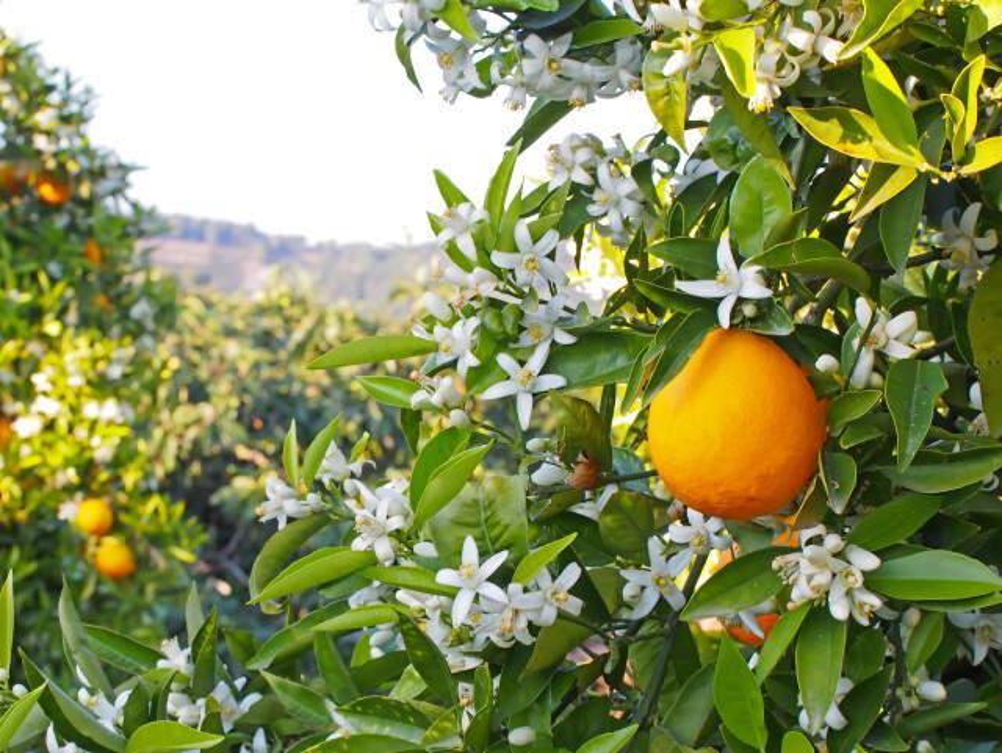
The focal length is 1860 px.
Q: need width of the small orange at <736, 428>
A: 3.0 inches.
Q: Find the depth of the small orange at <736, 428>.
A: 29.9 inches.
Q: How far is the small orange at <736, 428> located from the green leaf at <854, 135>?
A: 5.0 inches.
